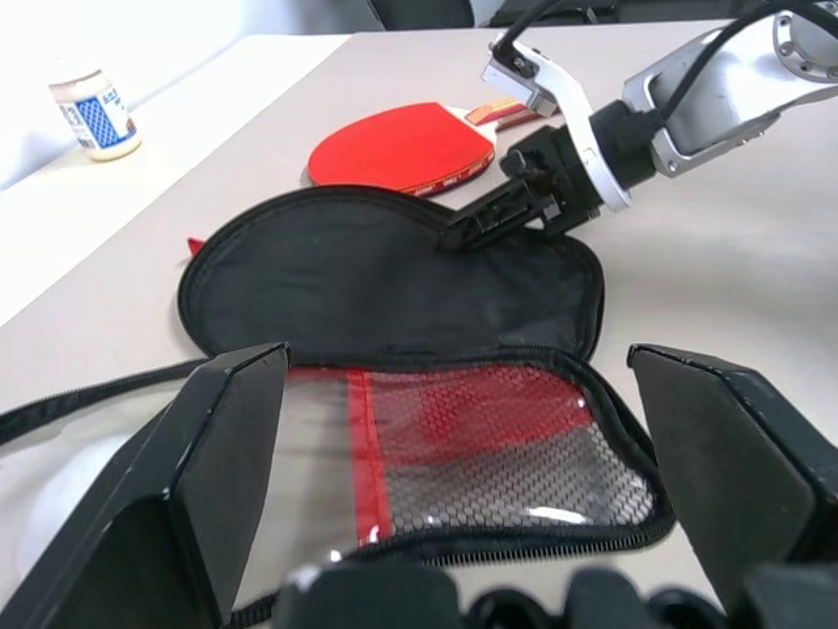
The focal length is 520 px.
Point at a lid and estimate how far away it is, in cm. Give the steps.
Location: (330, 267)
Endpoints: (183, 277), (599, 269)
Size in the image = √((599 - 183)² + (277 - 269)²) = 416 px
Actual size ≈ 28.4 cm
Depth = focal length × actual size / size in the image = 520 × 28.4 / 416 = 35.5 cm
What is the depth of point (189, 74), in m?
0.829
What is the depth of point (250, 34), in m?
0.952
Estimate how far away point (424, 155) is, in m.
0.462
